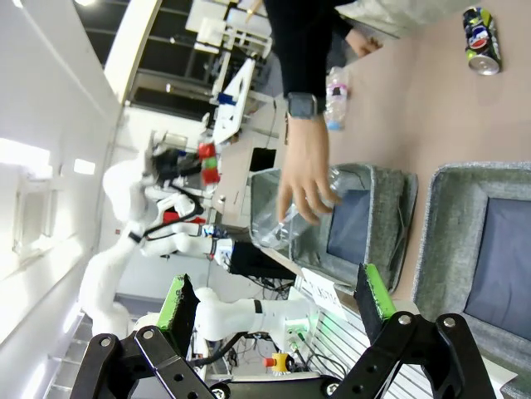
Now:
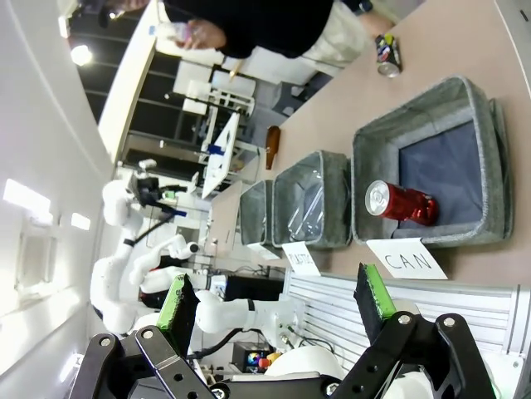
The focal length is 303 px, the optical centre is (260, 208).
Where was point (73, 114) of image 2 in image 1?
[74, 58]
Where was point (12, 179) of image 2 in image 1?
[7, 137]
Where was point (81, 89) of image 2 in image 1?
[83, 31]
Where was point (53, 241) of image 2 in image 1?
[54, 193]
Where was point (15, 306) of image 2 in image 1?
[14, 268]
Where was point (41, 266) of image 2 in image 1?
[41, 221]
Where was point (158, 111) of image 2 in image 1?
[169, 48]
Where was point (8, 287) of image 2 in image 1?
[7, 250]
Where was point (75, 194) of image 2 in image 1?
[78, 141]
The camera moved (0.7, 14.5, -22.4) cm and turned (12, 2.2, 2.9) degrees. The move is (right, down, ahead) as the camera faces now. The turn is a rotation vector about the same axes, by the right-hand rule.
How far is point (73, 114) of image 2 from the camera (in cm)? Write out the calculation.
Same point in image 1: (74, 58)
Lens distortion: too large to triangulate
Depth ≈ 293.9 cm
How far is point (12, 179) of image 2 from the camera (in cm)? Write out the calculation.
Same point in image 1: (7, 137)
Lens distortion: too large to triangulate
Depth ≈ 190.4 cm
